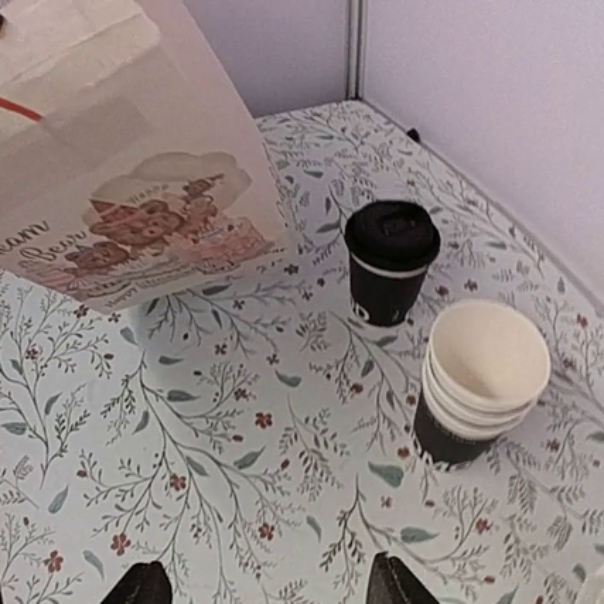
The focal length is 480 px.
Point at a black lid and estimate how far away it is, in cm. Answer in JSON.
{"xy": [389, 234], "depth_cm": 40.7}
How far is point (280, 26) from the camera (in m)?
0.749
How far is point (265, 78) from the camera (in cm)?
82.1
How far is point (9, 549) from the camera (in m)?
0.363
